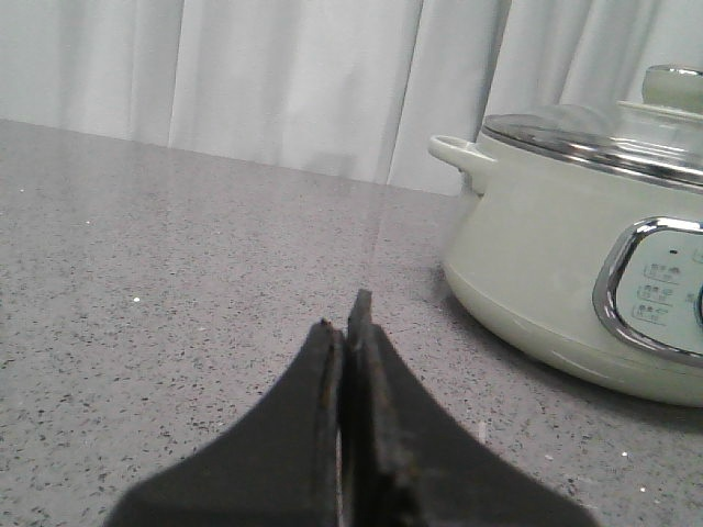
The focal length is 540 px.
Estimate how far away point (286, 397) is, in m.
0.083
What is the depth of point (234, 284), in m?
0.388
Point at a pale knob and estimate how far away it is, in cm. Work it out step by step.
Location: (672, 87)
Opposite edges: (670, 107), (678, 65)
Apparent size = sqrt((678 - 670)**2 + (107 - 65)**2) = 43 px
Physical size ~ 2.6 cm
Depth = focal length * physical size / apparent size = 540 * 2.6 / 43 = 32.7 cm
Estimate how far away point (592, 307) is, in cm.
29.8
